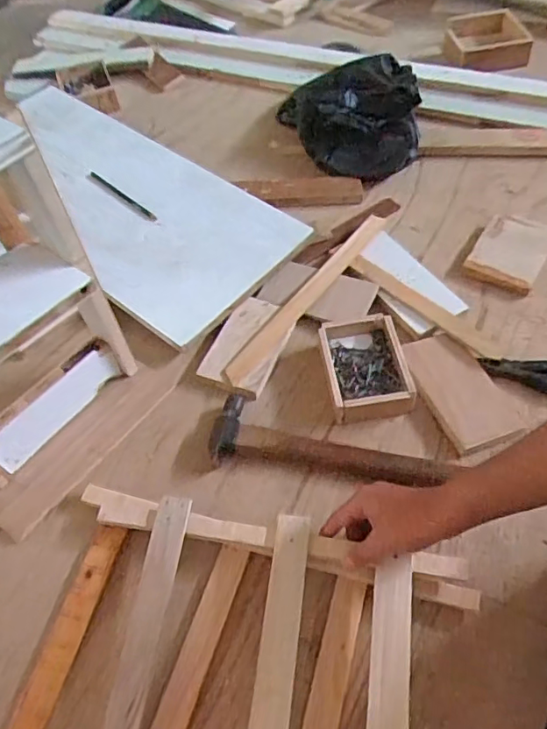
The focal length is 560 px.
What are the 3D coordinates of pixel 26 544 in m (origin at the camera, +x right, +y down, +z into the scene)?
(-0.282, 0.206, 0.644)

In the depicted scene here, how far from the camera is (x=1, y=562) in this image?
0.634 meters

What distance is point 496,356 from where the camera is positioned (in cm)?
70.6

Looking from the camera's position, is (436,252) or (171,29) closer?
(436,252)

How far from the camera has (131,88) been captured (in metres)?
1.200

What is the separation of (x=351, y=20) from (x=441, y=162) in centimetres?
61.0

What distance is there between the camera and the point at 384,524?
1.725 feet

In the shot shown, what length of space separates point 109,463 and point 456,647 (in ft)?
1.394

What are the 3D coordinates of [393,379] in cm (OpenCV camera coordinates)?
(14.7, 1.9, 69.4)

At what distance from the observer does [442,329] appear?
73.5 centimetres

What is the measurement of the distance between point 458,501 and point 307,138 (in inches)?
29.83

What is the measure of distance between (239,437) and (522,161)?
27.30 inches

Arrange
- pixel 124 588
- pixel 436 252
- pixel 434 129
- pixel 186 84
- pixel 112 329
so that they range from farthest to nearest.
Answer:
pixel 186 84 → pixel 434 129 → pixel 436 252 → pixel 112 329 → pixel 124 588

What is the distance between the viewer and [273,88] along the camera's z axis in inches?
47.76

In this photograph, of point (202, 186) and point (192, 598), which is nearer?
point (192, 598)

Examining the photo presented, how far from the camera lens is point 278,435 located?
663mm

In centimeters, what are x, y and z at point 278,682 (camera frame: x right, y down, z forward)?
(0.4, 29.0, 51.4)

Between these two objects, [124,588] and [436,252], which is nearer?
[124,588]

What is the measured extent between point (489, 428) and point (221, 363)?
0.342 meters

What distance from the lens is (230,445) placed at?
66.0cm

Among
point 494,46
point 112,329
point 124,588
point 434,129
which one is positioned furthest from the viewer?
point 494,46

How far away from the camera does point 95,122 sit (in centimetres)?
102.4

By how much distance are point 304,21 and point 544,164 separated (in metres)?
0.772
